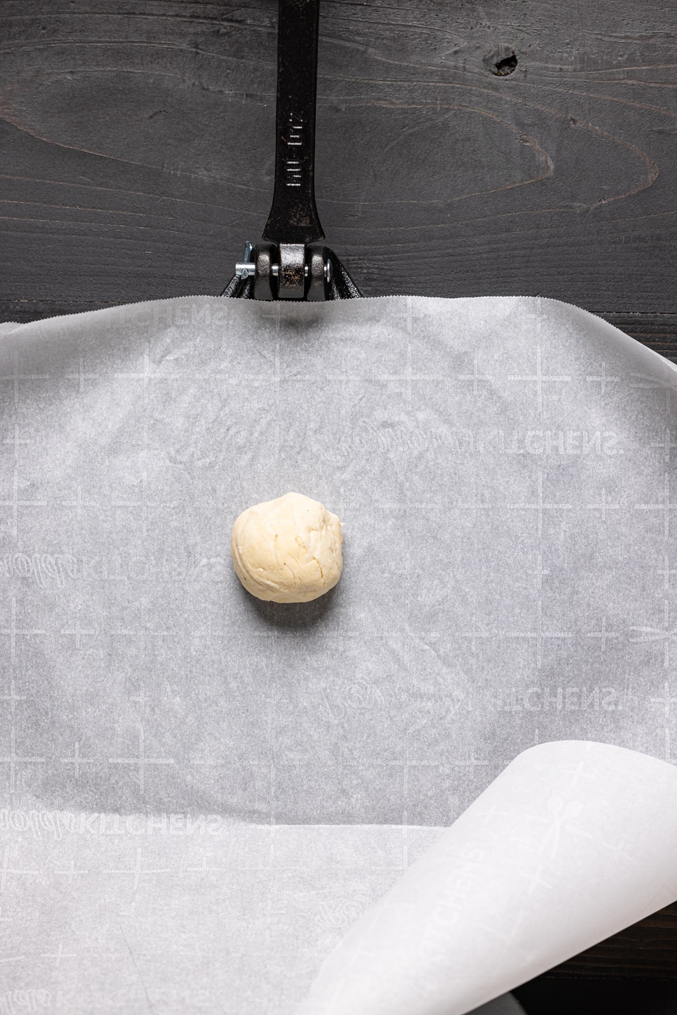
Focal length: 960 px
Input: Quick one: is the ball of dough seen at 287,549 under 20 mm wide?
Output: No
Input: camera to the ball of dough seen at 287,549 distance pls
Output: 366 mm
